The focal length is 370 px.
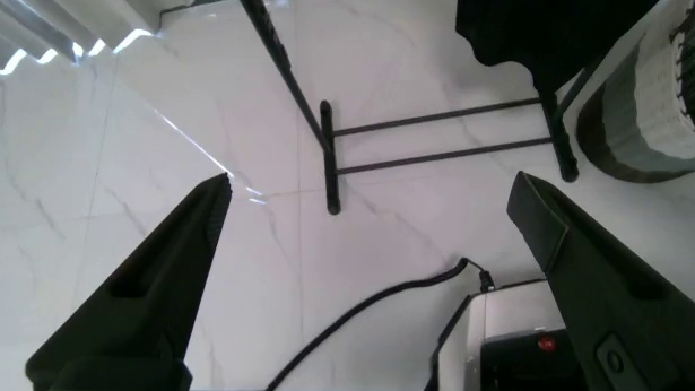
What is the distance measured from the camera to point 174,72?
4.786ft

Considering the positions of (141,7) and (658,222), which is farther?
(141,7)

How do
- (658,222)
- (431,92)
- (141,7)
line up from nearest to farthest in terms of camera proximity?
(658,222) < (431,92) < (141,7)

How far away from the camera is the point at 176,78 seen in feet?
4.752

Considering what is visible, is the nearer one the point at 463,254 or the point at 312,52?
the point at 463,254

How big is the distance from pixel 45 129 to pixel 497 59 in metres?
1.703

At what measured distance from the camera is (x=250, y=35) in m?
1.458

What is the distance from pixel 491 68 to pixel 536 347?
0.899 meters

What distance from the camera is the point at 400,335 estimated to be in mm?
1034

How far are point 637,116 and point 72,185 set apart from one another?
177.1 centimetres

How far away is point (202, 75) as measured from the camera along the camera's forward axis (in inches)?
56.47

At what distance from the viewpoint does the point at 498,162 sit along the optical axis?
45.07 inches

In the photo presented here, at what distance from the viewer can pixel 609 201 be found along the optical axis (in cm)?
105.3

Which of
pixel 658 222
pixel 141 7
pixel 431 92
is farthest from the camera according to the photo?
pixel 141 7

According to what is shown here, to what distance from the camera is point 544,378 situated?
2.454 ft

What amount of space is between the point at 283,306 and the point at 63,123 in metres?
1.204

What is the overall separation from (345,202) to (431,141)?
343 mm

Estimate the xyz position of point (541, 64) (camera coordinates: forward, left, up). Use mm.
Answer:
(829, -440, 295)

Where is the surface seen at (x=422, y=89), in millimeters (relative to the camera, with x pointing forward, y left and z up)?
(1266, -258, 364)

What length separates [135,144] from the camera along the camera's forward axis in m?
1.379

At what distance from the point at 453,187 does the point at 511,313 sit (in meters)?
0.460

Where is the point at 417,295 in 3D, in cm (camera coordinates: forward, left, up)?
(106.0, -20.3, -28.9)

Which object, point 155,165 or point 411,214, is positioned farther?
point 155,165
